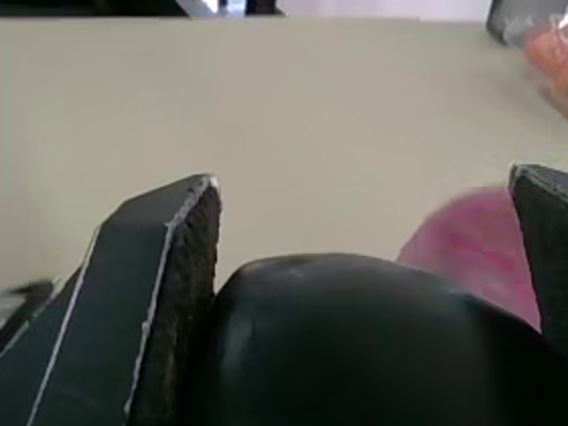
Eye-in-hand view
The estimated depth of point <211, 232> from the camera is 3.6 inches.
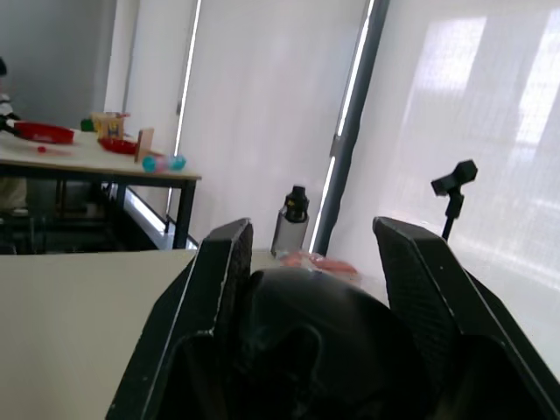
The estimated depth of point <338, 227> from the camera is 46.2 inches.
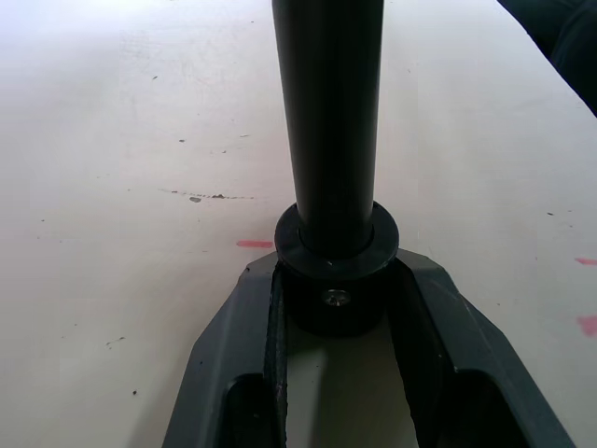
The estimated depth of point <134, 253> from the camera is 4.7 inches.
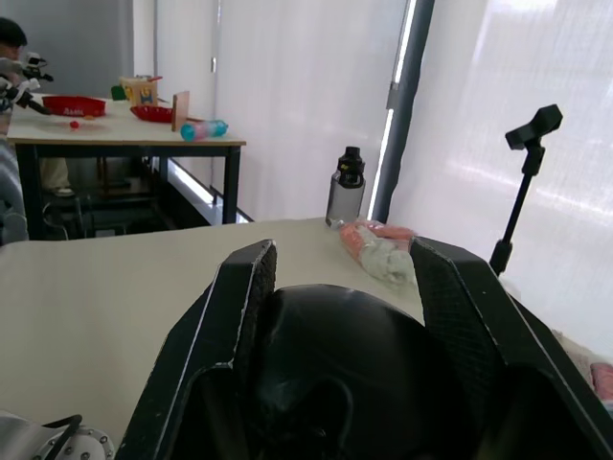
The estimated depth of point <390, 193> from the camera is 45.7 inches.
